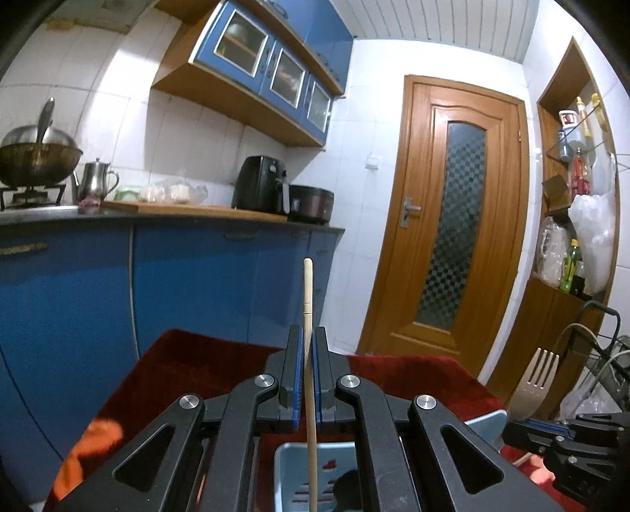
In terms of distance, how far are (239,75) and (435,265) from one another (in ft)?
4.537

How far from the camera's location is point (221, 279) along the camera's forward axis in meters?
0.721

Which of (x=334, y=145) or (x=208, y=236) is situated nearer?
(x=208, y=236)

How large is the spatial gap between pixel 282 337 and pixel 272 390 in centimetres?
116.3

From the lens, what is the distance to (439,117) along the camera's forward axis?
44.57 inches

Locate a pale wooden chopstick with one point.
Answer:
(307, 291)

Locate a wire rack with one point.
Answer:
(602,362)

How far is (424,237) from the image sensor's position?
1298mm

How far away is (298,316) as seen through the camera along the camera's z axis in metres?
1.311

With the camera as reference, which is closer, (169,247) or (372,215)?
(169,247)

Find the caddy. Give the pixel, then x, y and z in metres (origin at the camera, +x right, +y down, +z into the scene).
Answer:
(285, 452), at (-0.014, 0.104, 0.109)

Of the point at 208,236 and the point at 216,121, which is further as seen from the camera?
the point at 216,121

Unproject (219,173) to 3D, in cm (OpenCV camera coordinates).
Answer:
(-48.2, -51.3, 116.6)

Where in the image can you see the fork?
[537, 378]

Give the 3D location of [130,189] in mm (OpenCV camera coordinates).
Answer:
(-728, -325, 752)

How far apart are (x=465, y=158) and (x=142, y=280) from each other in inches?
63.61

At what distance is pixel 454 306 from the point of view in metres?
1.259

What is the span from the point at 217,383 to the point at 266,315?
0.738m

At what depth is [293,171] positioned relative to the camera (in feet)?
5.279

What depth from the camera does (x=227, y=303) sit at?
0.772 m

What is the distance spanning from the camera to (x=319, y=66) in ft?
3.397
